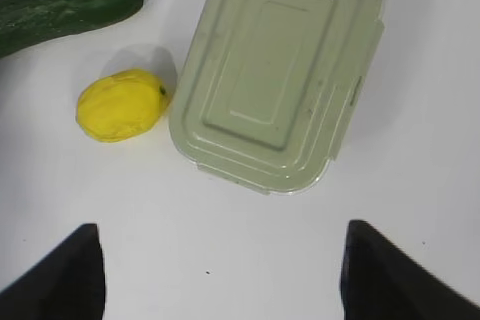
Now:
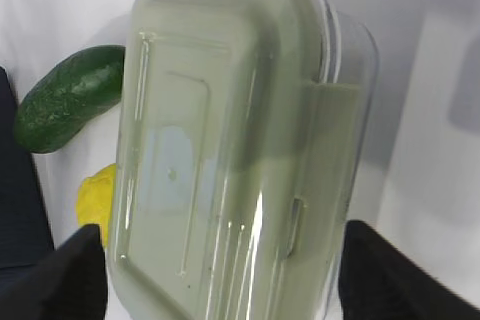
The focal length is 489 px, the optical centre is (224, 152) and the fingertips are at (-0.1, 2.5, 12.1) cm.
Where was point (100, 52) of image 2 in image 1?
out of view
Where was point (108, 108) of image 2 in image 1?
[94, 29]
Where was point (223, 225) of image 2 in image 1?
[326, 84]
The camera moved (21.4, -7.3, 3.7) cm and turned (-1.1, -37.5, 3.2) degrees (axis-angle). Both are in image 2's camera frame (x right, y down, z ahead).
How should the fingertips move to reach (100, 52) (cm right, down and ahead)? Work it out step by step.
Same point in image 1: out of view, so can't triangulate
Depth ≈ 28.4 cm
Right of the camera = (x - centre x) · depth / focal length = (100 - 224) · 28.4 / 489 = -7.2 cm
Down from the camera = (y - centre y) · depth / focal length = (52 - 152) · 28.4 / 489 = -5.8 cm
From the fingertips = (right, down, depth) - fingertips = (-7.2, -5.8, 28.4) - (-0.1, 2.5, 12.1) = (-7.1, -8.3, 16.3) cm
Between the fingers? no
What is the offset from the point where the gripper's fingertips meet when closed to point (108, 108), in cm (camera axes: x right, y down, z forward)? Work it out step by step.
Same point in image 1: (94, 29)
Lens distortion: small
With the camera's turn undone = (94, 29) rotated by (1.1, 37.5, -3.2) degrees = (420, 12)
Shift in x = 420 - 108 = 312 px
Pixels from centre = 420 - 224 = 196 px
Depth = (focal length · move right - pixels from centre · move ahead) / shift = (489 · 21.4 - 196 · 3.7) / 312 = (10464.6 - 725.2) / 312 = 9739.4 / 312 = 31.2 cm
Right of the camera = (x - centre x) · depth / focal length = (108 - 224) · 31.2 / 489 = -7.4 cm
Down from the camera = (y - centre y) · depth / focal length = (108 - 152) · 31.2 / 489 = -2.8 cm
From the fingertips = (right, down, depth) - fingertips = (-7.4, -2.8, 31.2) - (-0.1, 2.5, 12.1) = (-7.3, -5.3, 19.1) cm
Between the fingers? no
